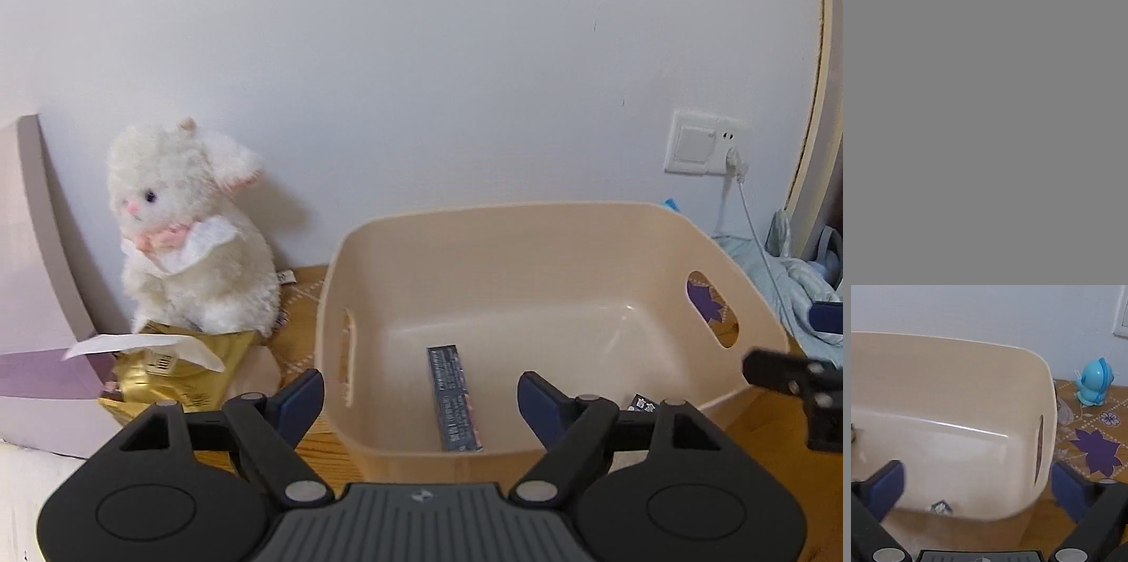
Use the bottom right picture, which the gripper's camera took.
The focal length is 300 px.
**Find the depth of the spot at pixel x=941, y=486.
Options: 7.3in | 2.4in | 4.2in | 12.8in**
12.8in

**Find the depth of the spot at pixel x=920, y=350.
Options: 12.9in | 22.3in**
12.9in

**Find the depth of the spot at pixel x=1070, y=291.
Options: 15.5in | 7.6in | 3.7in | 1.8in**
15.5in

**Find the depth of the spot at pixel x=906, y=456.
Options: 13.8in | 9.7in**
13.8in

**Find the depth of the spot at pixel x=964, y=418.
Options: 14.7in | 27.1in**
14.7in

